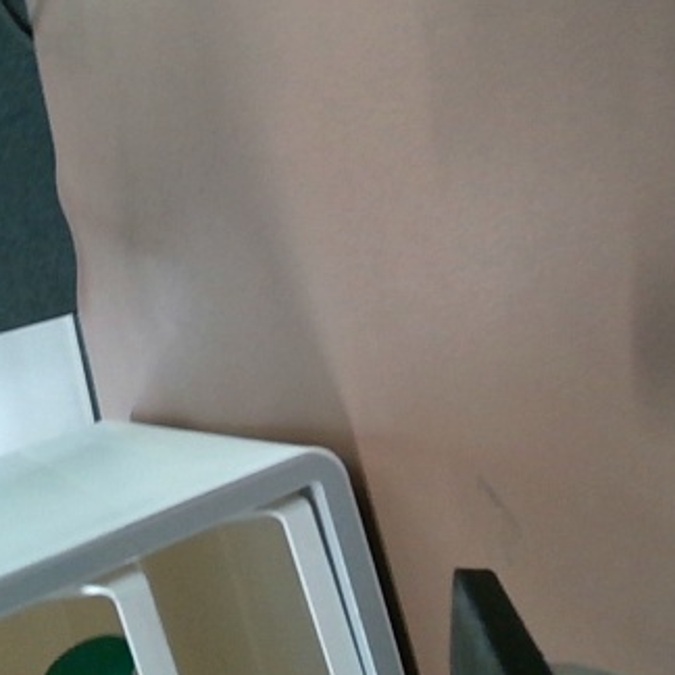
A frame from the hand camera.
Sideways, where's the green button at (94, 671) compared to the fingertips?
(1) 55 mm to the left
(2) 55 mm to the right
(1)
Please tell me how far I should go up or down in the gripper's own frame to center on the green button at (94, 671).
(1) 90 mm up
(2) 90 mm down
(2)
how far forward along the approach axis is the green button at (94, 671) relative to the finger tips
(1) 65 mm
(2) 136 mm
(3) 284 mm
(2)
